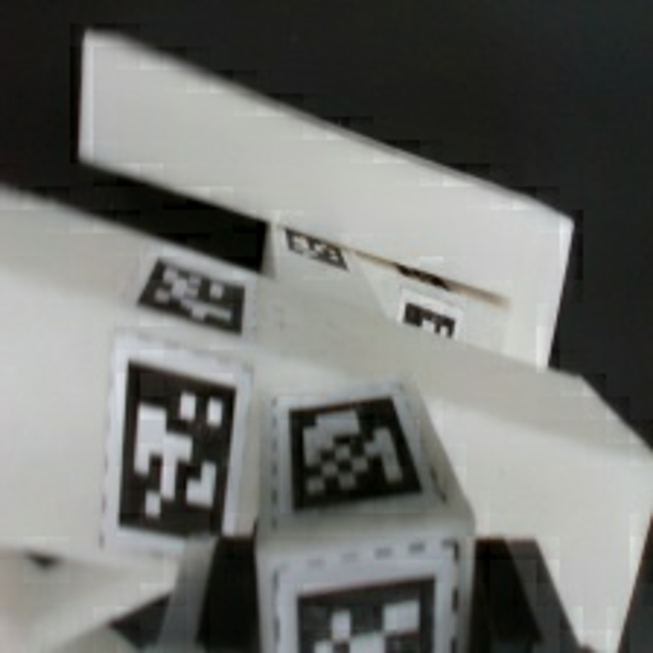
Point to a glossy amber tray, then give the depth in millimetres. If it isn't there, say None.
None
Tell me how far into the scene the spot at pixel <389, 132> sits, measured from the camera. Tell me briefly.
The distance between the lens and the spot at pixel <389, 132> is 184 mm.
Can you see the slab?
yes
